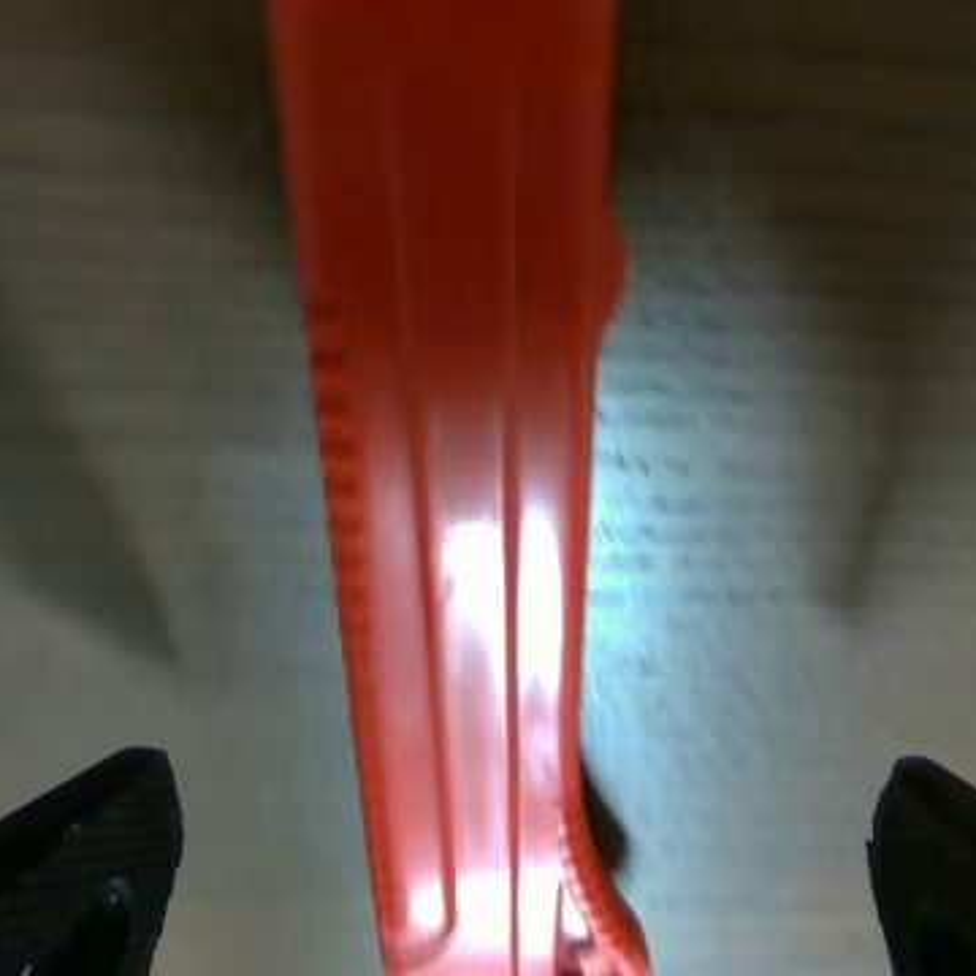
- How far should the fingers shift up or down, in the wrist frame, to be in line with the slim red plastic cutter at (445, 93)?
A. 70 millimeters up
B. 70 millimeters down
- A
- Where does the slim red plastic cutter at (445, 93) sit laterally compared with the fingertips?
- 4 millimeters to the left
